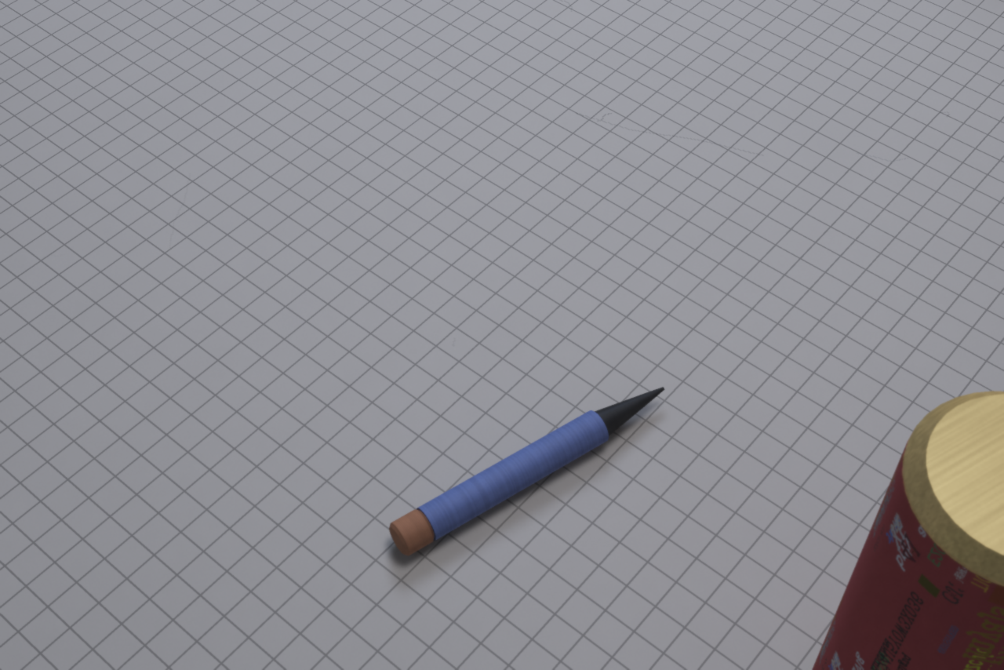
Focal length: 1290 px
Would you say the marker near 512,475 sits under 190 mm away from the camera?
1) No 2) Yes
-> 1)
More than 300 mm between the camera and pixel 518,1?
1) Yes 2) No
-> 1)
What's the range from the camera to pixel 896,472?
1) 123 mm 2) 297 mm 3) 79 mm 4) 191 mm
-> 2)
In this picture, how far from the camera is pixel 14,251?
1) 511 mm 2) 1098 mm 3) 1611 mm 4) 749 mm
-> 1)
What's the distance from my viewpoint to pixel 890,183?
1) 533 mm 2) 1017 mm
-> 1)
